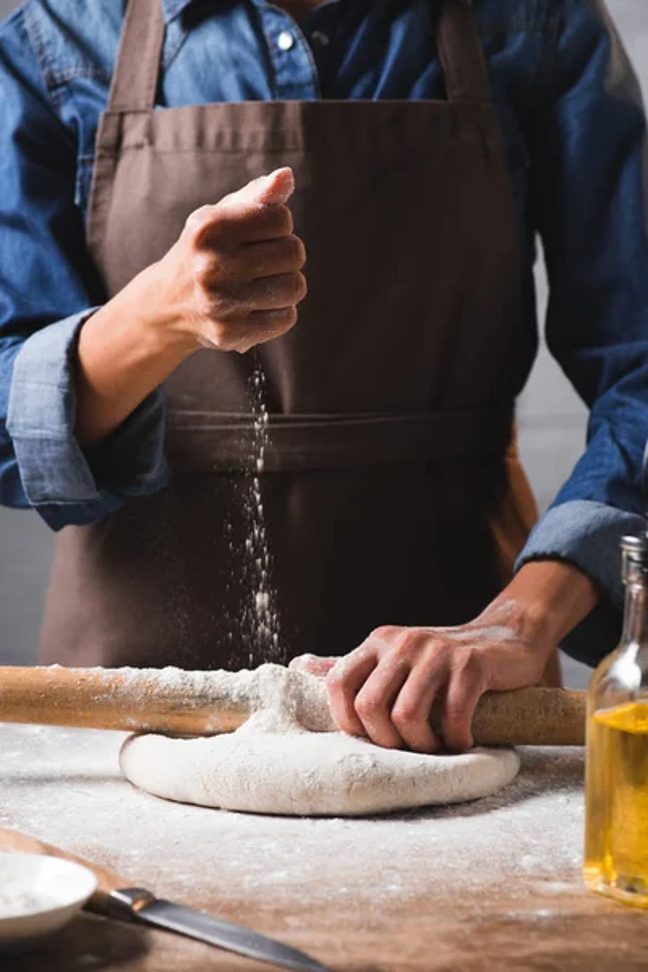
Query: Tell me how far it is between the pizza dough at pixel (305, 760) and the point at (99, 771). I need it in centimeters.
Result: 17.5
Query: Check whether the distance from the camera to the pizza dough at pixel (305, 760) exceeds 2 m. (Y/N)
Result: N.
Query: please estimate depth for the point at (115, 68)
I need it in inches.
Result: 65.3
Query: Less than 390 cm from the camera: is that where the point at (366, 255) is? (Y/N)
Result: Y.
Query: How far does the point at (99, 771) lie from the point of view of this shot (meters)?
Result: 1.470
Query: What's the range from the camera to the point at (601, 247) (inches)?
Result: 65.8
